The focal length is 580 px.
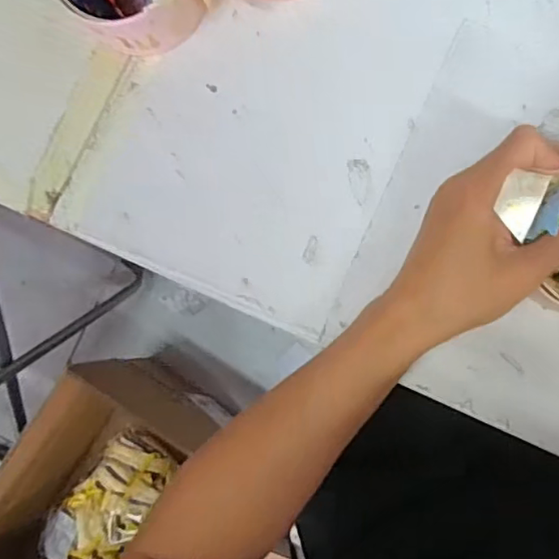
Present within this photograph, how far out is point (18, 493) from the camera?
3.820ft

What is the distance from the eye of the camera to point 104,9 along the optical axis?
38.3cm

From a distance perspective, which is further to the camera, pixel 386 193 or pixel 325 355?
pixel 386 193

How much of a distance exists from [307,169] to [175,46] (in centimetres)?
12.1

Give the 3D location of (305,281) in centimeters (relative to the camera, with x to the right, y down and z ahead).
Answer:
(1.9, 0.1, 36.7)

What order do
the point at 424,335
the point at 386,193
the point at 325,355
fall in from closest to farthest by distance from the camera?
the point at 424,335
the point at 325,355
the point at 386,193

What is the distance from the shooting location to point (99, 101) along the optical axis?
41.1 cm

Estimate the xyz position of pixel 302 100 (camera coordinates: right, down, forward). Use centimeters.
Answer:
(1.8, -11.7, 37.8)

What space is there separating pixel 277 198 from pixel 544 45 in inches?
7.86

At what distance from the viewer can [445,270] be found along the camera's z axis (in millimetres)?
282

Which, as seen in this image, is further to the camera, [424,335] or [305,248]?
[305,248]

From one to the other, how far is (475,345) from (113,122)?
27.4 cm

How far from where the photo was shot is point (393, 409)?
0.540 m

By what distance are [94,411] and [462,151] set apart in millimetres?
1055

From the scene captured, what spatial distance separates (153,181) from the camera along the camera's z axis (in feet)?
1.303

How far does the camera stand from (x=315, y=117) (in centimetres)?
37.5

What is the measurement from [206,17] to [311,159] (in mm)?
118

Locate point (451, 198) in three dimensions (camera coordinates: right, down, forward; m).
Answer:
(0.090, -0.042, 0.287)

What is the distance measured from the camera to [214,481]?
35.1 centimetres

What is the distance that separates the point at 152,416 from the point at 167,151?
756mm

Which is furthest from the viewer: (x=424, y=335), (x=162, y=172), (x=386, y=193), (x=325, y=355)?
(x=162, y=172)

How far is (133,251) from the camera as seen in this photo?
0.399 meters
